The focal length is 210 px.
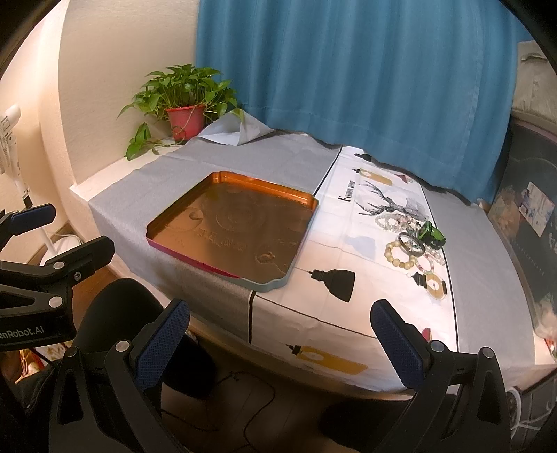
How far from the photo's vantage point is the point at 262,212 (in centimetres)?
40.0

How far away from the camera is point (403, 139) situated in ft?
1.89

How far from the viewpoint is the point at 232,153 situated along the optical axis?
0.62 metres

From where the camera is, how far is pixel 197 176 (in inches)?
19.35

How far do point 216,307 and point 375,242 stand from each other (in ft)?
0.98

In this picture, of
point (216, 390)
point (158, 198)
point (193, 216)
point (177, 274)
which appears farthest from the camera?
point (216, 390)

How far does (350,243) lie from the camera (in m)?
0.36

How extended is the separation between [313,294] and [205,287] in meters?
0.15

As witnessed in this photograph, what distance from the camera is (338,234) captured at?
373 millimetres

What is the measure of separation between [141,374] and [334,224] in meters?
0.38

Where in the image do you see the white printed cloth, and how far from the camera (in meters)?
(348,223), 0.400 meters

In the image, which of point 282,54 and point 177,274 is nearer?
point 177,274

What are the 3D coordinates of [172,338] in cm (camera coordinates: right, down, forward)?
(-5.0, 4.8, 8.4)

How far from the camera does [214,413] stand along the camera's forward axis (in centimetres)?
47.7

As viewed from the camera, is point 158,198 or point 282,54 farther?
point 282,54

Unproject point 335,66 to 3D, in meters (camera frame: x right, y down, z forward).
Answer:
(0.189, -0.573, 0.539)

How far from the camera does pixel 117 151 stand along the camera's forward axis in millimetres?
560

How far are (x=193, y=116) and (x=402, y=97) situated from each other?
0.69 metres
